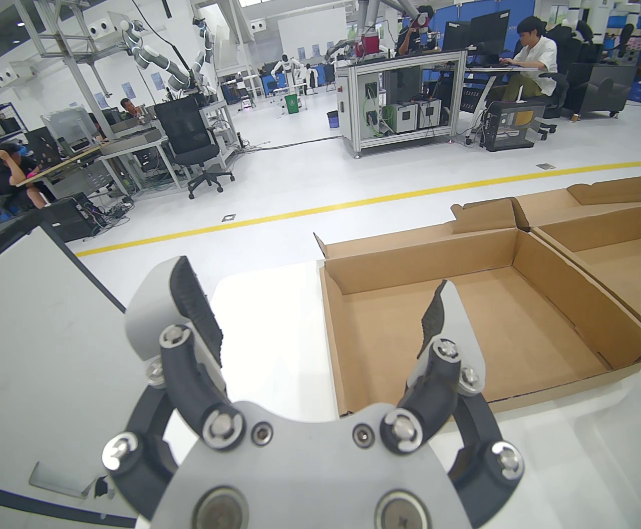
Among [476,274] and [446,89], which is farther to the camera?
[446,89]

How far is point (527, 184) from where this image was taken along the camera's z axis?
6.238 ft

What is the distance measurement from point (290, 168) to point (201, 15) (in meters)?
2.691

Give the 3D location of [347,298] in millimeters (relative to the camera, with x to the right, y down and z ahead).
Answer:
(57, 50, 395)

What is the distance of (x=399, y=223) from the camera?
1.771 meters

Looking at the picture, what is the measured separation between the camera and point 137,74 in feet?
11.338

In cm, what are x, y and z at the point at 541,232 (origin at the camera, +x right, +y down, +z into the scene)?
(33.9, -5.3, 33.7)

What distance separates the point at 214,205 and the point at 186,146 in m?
0.936

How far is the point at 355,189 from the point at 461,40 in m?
2.155

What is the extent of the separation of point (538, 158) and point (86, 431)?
137.16 inches

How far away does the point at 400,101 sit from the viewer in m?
2.783

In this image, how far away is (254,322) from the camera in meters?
0.402

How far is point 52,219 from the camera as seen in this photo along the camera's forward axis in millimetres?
2462

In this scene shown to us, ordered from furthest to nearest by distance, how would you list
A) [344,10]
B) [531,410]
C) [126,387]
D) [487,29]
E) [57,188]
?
[344,10]
[57,188]
[487,29]
[126,387]
[531,410]

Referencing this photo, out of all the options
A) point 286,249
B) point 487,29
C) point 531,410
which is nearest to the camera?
point 531,410

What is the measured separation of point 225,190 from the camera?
286.9 centimetres

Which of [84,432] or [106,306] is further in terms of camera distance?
[106,306]

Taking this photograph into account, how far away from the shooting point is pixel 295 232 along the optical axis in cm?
190.5

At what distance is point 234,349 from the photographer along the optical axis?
1.210 feet

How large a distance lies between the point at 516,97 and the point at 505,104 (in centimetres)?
37.2

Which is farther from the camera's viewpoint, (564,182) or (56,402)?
(564,182)

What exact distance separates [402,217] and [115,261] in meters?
2.472

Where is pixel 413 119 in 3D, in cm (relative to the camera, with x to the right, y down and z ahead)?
(117.2, -172.8, 271.1)
